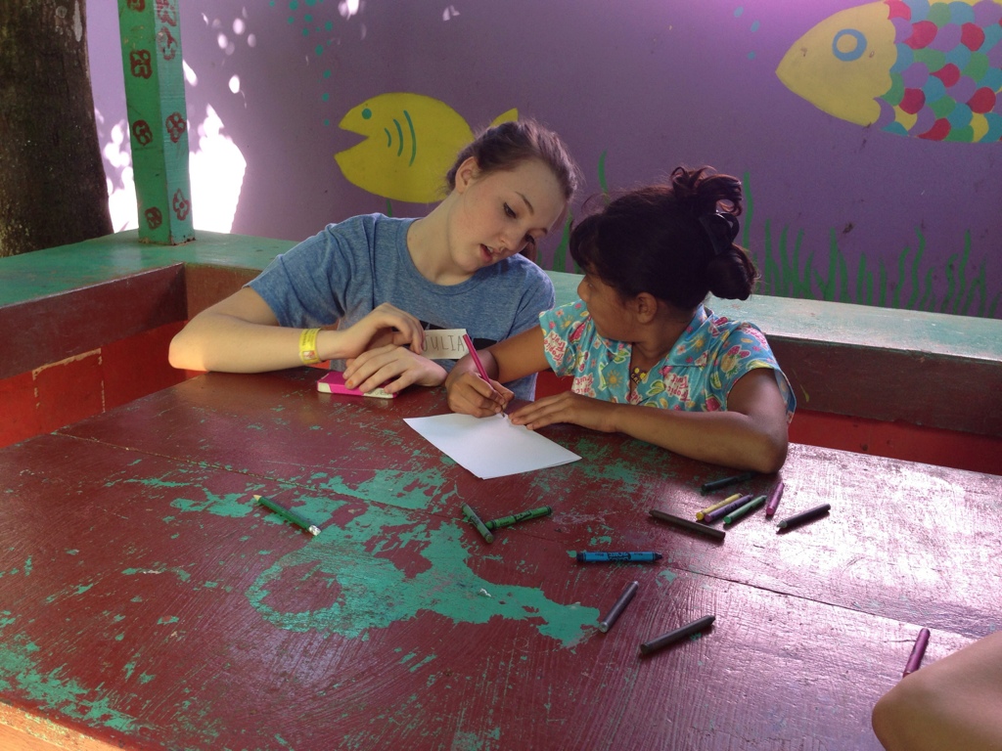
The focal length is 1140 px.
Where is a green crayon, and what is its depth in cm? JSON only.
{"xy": [518, 517], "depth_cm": 142.3}
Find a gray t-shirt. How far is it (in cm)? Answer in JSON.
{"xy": [394, 281], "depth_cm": 212.5}
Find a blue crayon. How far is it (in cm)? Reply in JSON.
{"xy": [618, 556], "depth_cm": 135.0}
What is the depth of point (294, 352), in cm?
187.1
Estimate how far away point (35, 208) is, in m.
2.863
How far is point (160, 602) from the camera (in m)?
1.244
